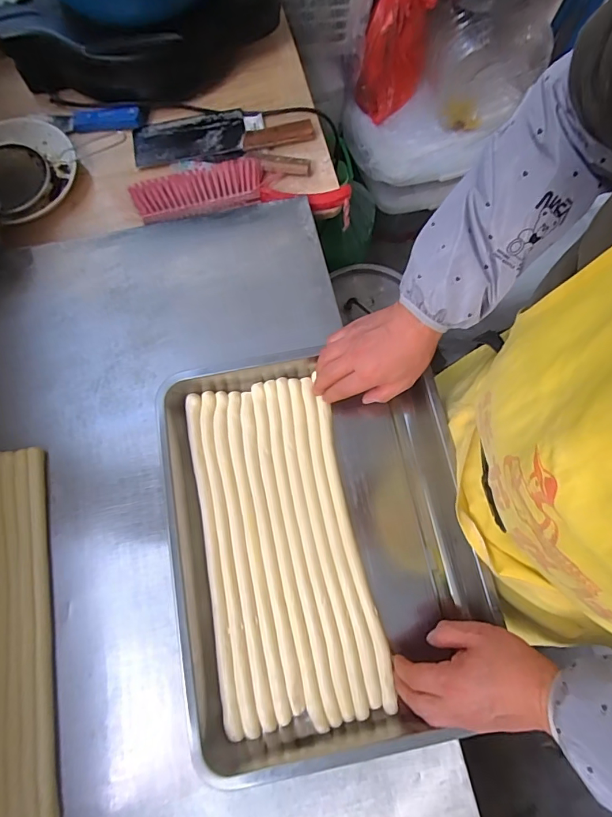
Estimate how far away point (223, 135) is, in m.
0.726
